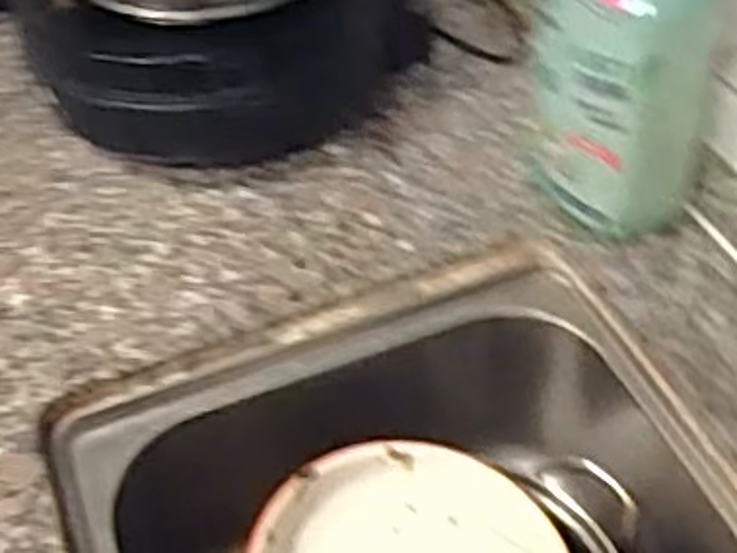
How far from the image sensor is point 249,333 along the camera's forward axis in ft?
2.512

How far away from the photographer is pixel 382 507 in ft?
2.455

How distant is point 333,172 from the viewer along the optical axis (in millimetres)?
871

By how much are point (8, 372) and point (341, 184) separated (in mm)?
281

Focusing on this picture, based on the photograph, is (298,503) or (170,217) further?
(170,217)

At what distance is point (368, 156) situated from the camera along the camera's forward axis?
0.877 m

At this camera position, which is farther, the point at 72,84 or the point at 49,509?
the point at 72,84

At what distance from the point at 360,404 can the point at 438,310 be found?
0.284 ft

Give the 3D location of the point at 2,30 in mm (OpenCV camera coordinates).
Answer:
(-329, -221, 992)

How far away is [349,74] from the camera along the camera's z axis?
899mm

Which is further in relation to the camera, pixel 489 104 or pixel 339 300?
pixel 489 104

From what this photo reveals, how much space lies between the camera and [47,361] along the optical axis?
29.57 inches

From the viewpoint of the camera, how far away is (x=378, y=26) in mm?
892

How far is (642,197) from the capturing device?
2.779 feet

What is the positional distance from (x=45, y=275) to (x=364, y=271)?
0.758ft

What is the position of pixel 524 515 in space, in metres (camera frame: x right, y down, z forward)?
(0.102, 0.155, 0.744)

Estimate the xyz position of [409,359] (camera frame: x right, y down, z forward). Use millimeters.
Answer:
(28, 57, 786)

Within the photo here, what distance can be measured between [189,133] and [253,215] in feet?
0.254

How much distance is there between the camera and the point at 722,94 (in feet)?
2.497

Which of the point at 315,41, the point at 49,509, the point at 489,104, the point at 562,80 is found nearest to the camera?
the point at 49,509

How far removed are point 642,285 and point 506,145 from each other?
0.176 metres

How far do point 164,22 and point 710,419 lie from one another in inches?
17.91

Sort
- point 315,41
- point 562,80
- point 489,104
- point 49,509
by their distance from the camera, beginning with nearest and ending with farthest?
point 49,509
point 562,80
point 315,41
point 489,104
